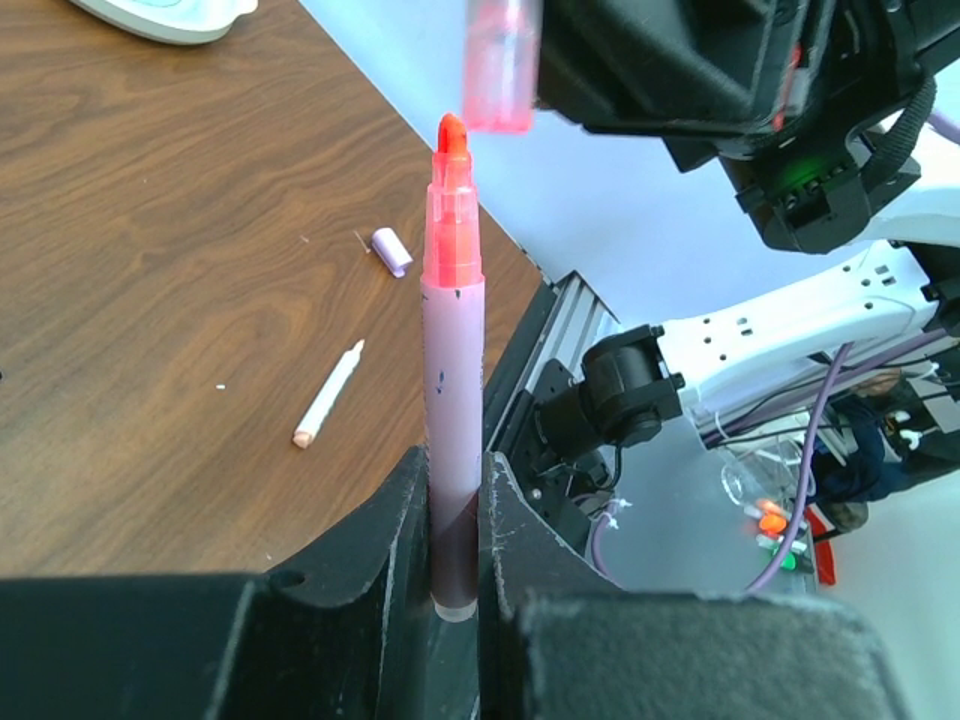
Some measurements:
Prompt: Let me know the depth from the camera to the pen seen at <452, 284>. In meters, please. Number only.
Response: 0.096

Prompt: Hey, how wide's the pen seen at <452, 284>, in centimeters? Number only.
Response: 1.0

